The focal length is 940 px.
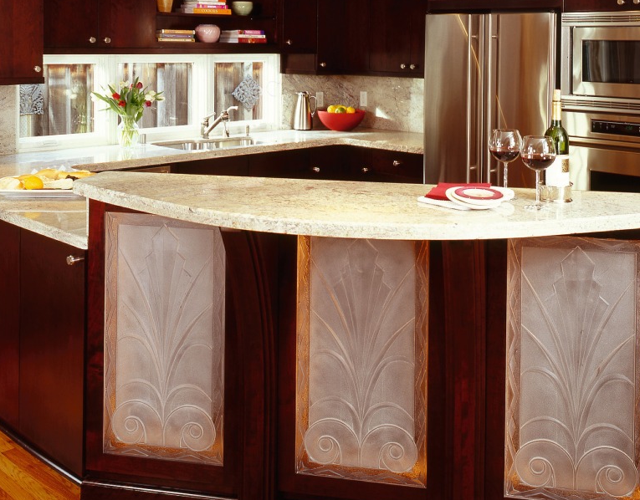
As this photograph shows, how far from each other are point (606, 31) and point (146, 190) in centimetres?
268

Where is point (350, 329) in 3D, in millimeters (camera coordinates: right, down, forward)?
(90, 234, 2787)

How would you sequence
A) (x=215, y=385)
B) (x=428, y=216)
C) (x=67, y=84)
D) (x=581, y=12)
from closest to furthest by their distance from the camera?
(x=428, y=216), (x=215, y=385), (x=581, y=12), (x=67, y=84)

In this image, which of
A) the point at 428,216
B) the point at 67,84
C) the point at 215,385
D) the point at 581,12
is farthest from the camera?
the point at 67,84

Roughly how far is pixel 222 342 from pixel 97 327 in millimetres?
444

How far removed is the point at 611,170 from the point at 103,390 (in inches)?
108

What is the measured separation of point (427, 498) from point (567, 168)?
104 cm

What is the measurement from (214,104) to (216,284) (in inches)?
138

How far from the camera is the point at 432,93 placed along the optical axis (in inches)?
206

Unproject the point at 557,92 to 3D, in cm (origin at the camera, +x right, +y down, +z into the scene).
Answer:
(121, -80, 472)

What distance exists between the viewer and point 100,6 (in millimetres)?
5166

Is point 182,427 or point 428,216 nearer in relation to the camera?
point 428,216

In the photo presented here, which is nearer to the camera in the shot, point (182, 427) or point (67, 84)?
point (182, 427)

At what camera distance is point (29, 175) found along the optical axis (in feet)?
13.5

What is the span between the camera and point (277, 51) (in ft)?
19.8

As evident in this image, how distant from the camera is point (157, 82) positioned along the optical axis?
5924mm

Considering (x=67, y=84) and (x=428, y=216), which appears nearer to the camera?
(x=428, y=216)

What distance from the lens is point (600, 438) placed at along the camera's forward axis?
2645 mm

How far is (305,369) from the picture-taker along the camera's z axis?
2.85 metres

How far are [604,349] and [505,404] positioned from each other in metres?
0.32

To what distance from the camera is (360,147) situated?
232 inches

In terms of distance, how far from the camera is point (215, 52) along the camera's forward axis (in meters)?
5.75

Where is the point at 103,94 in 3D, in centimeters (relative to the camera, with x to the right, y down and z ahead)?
(-128, -93, 564)
